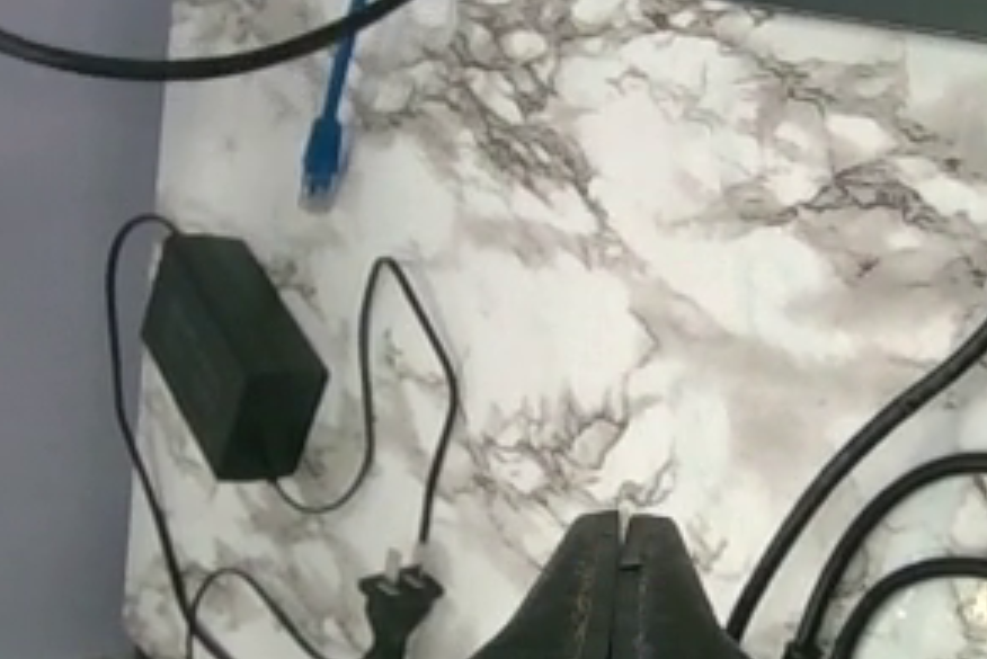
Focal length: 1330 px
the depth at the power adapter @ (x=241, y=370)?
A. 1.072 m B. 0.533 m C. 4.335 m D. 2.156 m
B
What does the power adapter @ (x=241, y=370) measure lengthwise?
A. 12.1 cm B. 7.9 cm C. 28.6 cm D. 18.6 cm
A
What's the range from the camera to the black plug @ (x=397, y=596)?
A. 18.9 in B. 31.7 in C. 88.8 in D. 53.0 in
A
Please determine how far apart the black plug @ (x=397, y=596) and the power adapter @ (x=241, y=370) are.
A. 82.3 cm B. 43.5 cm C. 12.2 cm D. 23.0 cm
C
